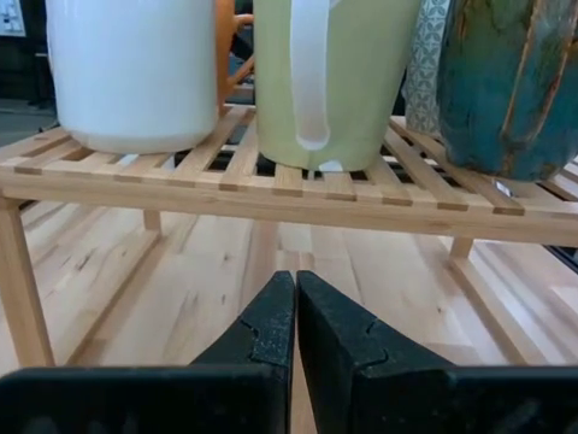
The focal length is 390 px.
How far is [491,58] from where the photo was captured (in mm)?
203

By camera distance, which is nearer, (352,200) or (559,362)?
(352,200)

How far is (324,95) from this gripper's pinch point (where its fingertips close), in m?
0.11

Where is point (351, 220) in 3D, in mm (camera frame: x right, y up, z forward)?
(31, -2, 202)

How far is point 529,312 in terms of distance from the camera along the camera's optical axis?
0.43 m

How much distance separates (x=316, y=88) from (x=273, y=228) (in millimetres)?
398

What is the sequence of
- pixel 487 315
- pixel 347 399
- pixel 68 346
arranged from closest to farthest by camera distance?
pixel 347 399, pixel 68 346, pixel 487 315

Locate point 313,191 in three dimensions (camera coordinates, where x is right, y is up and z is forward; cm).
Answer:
(1.2, 1.3, 19.5)

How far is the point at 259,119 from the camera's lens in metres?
0.23

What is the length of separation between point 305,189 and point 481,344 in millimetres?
284

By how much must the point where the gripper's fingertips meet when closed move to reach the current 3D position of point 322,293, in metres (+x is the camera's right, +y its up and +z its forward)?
(0.006, 0.002, -0.021)

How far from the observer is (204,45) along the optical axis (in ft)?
0.74

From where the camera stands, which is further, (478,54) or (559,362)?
(559,362)

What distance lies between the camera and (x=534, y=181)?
241 mm

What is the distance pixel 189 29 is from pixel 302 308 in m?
0.19

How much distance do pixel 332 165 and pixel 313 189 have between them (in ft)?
0.10

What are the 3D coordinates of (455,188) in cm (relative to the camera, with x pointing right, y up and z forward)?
(9.2, 1.6, 22.4)

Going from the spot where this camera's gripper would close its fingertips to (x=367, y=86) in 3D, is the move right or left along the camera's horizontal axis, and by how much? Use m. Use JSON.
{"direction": "right", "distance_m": 0.039}

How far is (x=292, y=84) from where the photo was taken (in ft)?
0.59

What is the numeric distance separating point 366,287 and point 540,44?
0.30m

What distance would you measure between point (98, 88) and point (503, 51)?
0.686 ft

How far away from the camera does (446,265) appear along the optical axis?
1.680 feet

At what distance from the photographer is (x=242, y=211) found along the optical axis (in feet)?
0.65

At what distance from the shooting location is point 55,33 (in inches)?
7.85

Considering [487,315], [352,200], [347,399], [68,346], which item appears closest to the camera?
[347,399]

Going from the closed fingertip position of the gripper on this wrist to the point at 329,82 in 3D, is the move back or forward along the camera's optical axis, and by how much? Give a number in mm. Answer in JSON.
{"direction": "forward", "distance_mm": 85}

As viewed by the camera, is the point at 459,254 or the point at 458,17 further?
the point at 459,254
